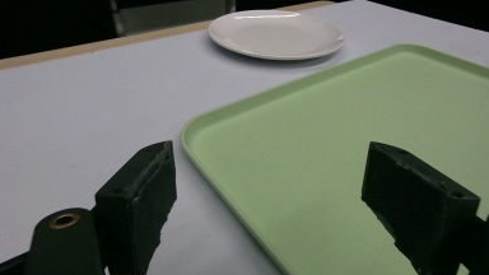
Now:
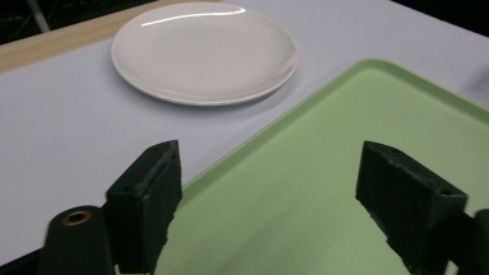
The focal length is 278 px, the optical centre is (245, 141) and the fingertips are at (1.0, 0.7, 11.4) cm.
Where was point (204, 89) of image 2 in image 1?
[273, 54]
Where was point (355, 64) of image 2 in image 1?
[393, 45]
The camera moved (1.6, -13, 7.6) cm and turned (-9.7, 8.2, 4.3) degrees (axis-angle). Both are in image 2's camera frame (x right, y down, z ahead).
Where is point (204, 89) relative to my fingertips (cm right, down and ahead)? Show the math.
Same point in image 1: (273, 54)
Lens distortion: small
Corrected for the turn = (273, 54) rotated by (9.7, -8.2, -4.3) degrees = (225, -1)
Parallax in y = -1 - 89 = -90 px
Pixels from centre = -1 - 141 = -142 px
Depth = (focal length × move down - pixels from centre × move ahead) / parallax = (278 × (-13) - (-142) × 7.6) / (-90) = (-3614 - (-1079.2)) / (-90) = -2534.8 / (-90) = 28.2 cm
Right of the camera = (x - centre x) × depth / focal length = (204 - 245) × 28.2 / 278 = -4.2 cm
Down from the camera = (y - centre y) × depth / focal length = (89 - 141) × 28.2 / 278 = -5.3 cm
Offset = (right, down, depth) - fingertips = (-4.2, -5.3, 28.2) - (1.0, 0.7, 11.4) = (-5.2, -6.0, 16.8) cm
Between the fingers? no
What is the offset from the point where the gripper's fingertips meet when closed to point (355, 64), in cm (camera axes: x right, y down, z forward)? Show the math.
Same point in image 1: (393, 45)
Lens distortion: small
Corrected for the turn = (393, 45) rotated by (9.7, -8.2, -4.3) degrees = (345, -13)
Parallax in y = -13 - 64 = -77 px
Pixels from centre = -13 - 141 = -154 px
Depth = (focal length × move down - pixels from centre × move ahead) / parallax = (278 × (-13) - (-154) × 7.6) / (-77) = (-3614 - (-1170.4)) / (-77) = -2443.6 / (-77) = 31.7 cm
Right of the camera = (x - centre x) × depth / focal length = (355 - 245) × 31.7 / 278 = 12.5 cm
Down from the camera = (y - centre y) × depth / focal length = (64 - 141) × 31.7 / 278 = -8.8 cm
Offset = (right, down, depth) - fingertips = (12.5, -8.8, 31.7) - (1.0, 0.7, 11.4) = (11.5, -9.5, 20.3) cm
Between the fingers? no
